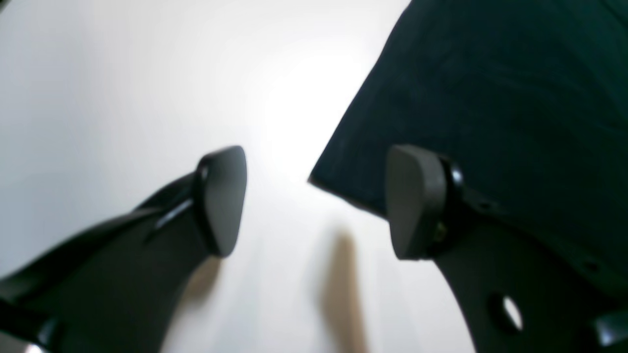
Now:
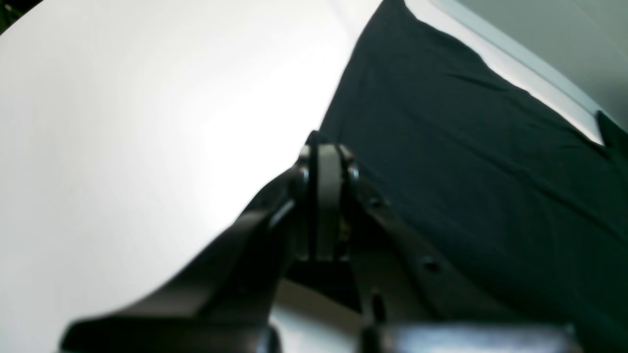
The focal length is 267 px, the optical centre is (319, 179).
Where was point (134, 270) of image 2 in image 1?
[270, 74]
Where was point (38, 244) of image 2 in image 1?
[193, 54]
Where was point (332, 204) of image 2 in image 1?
moved
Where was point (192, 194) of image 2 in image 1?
[301, 19]
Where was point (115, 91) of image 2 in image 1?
out of view
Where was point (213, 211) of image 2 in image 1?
[323, 32]
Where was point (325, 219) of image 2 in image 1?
moved
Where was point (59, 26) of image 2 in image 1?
out of view
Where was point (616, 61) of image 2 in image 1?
out of view
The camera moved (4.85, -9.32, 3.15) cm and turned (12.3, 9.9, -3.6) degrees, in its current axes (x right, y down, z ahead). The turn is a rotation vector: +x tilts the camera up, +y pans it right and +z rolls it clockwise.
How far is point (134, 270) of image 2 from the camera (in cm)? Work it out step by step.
Match in image 1: (270, 74)
Lens distortion: small
Corrected for the turn = (270, 74) rotated by (-12.3, -9.9, 3.6) degrees = (230, 129)
Parallax in y = 129 - 270 = -141 px
Pixels from centre = 129 - 179 = -50 px
Depth = (focal length × move down - pixels from centre × move ahead) / parallax = (267 × (-9.32) - (-50) × 3.15) / (-141) = (-2488.44 - (-157.5)) / (-141) = -2330.94 / (-141) = 16.5 cm
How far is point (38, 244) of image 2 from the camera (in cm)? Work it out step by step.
Match in image 1: (193, 54)
Lens distortion: too large to triangulate
Depth by eye ≈ 15.3 cm
